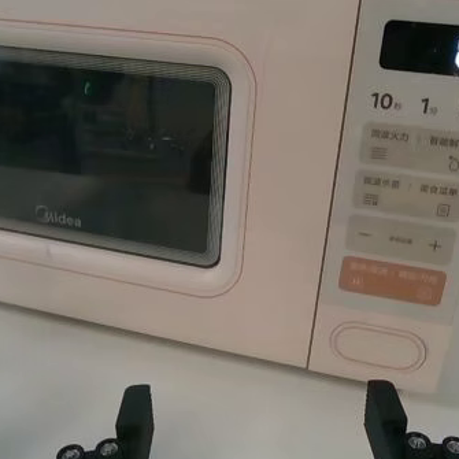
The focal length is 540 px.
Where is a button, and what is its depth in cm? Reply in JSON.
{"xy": [361, 343], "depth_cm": 33.1}
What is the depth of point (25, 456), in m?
0.287
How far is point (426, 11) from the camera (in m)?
0.259
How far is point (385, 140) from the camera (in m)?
0.285
